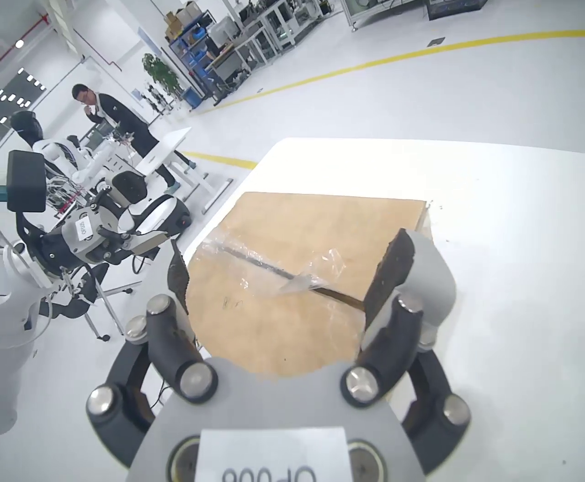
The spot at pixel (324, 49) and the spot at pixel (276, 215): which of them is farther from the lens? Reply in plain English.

As for the spot at pixel (324, 49) and the spot at pixel (276, 215), the farther away is the spot at pixel (324, 49).

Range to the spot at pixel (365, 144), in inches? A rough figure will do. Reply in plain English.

The z-distance from the camera to the spot at pixel (365, 144) is 22 inches.

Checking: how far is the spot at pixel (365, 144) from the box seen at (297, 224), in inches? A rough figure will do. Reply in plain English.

distance from the spot at pixel (365, 144) to the box seen at (297, 224) is roughly 15 inches

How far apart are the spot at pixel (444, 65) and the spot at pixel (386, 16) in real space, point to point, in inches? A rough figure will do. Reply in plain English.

The distance separating the spot at pixel (444, 65) and the spot at pixel (386, 16) is roughly 67 inches.

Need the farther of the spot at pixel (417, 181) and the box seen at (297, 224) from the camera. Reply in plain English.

In this photo, of the spot at pixel (417, 181) and the box seen at (297, 224), the more distant one is the spot at pixel (417, 181).

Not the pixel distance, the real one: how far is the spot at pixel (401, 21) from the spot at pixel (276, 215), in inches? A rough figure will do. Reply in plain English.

The distance of the spot at pixel (401, 21) from the spot at pixel (276, 215) is about 123 inches.

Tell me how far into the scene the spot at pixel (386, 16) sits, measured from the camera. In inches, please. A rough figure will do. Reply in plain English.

Relative to the camera, the spot at pixel (386, 16) sits at a depth of 95 inches.

